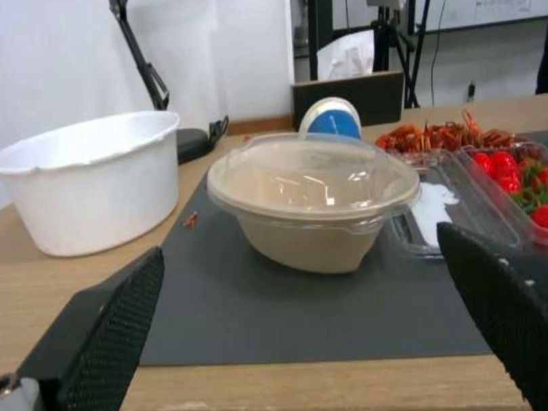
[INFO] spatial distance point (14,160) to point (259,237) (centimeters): 35.3
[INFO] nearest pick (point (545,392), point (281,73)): point (545,392)
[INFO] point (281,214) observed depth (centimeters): 25.0
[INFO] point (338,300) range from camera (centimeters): 27.1
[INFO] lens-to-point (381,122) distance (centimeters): 70.1
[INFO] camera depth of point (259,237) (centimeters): 29.1
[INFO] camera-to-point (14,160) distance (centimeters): 41.8
